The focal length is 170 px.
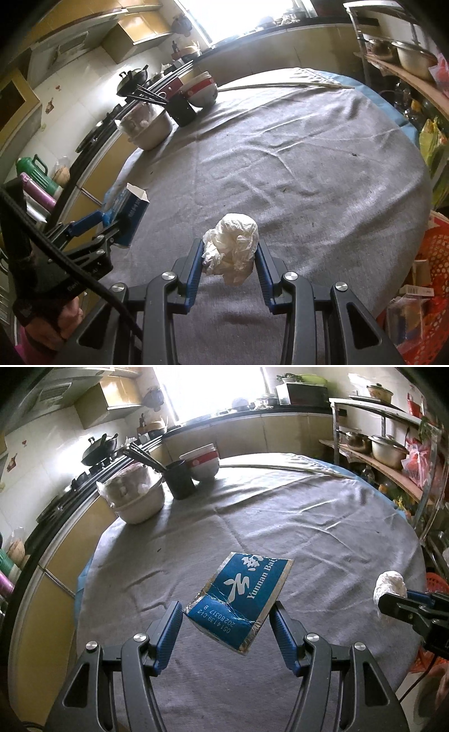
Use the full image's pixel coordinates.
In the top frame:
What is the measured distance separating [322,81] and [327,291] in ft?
1.57

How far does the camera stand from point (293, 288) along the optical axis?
6.9 cm

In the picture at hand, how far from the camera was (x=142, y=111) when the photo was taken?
45.9 centimetres

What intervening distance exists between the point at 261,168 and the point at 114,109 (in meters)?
1.11

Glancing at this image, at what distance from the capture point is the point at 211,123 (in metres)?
0.43

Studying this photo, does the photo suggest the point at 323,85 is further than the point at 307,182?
Yes

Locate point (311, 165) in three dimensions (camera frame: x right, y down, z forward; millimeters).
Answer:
(115, -45, 213)

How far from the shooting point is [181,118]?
0.51m

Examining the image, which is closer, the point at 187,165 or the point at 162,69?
the point at 187,165

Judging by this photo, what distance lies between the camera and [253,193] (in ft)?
0.77

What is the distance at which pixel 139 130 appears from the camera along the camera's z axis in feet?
1.57

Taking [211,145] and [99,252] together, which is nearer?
[99,252]

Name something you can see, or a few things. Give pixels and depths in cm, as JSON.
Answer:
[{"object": "crumpled white tissue wad", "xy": [232, 247], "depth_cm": 10.6}]

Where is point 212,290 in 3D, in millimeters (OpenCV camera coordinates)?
(-17, 107, 179)

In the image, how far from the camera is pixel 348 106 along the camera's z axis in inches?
9.16

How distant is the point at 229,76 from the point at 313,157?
1.47 m

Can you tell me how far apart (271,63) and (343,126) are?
1.32 m

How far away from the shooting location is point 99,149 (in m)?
0.60
